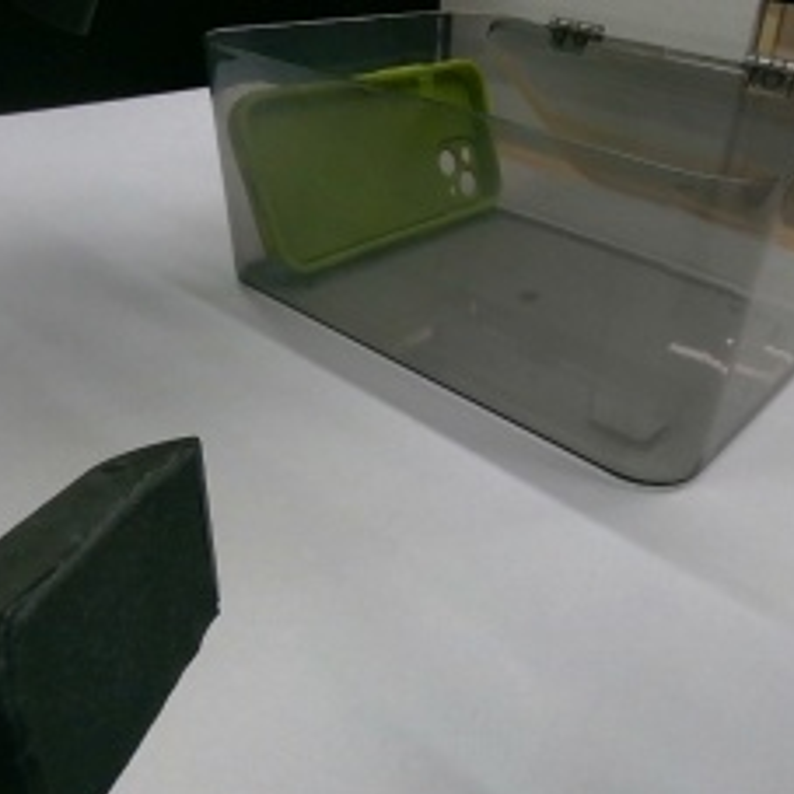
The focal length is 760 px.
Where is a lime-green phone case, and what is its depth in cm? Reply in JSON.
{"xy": [362, 166], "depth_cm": 25.2}
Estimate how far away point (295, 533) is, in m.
0.211
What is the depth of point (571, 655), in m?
0.184
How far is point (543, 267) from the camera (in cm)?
22.4
